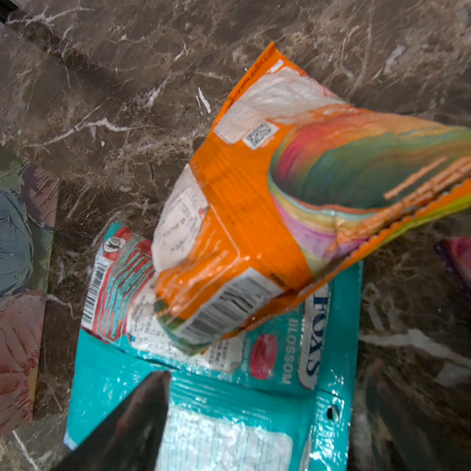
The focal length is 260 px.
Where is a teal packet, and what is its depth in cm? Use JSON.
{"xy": [261, 396], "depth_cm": 11.5}
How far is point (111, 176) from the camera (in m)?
0.23
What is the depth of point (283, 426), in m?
0.11
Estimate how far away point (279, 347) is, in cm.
11.7
